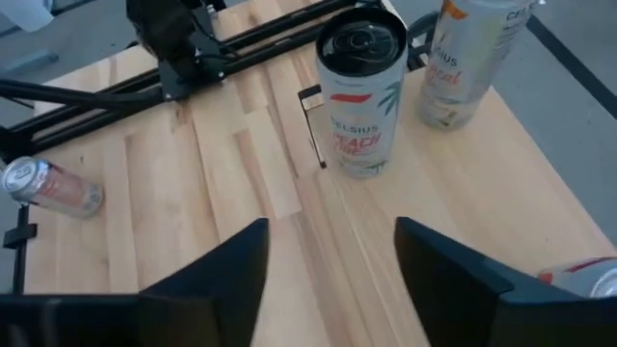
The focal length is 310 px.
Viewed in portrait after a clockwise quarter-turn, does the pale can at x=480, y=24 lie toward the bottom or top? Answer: bottom
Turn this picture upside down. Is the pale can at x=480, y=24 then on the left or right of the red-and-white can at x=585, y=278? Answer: right
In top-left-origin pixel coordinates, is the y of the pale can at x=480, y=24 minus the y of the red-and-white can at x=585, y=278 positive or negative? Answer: negative
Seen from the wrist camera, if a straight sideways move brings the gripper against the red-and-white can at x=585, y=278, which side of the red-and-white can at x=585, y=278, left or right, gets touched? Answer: left
